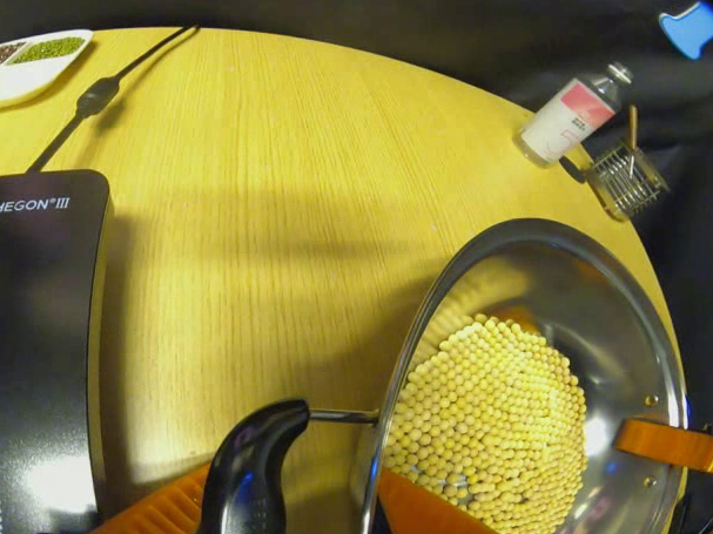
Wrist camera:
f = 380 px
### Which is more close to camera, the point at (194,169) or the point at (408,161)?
The point at (194,169)

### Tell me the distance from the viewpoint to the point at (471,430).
172 mm

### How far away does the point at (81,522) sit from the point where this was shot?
62 mm

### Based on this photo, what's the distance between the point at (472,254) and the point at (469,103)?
345 mm

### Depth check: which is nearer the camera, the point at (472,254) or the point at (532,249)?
The point at (472,254)

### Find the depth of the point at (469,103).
395 mm

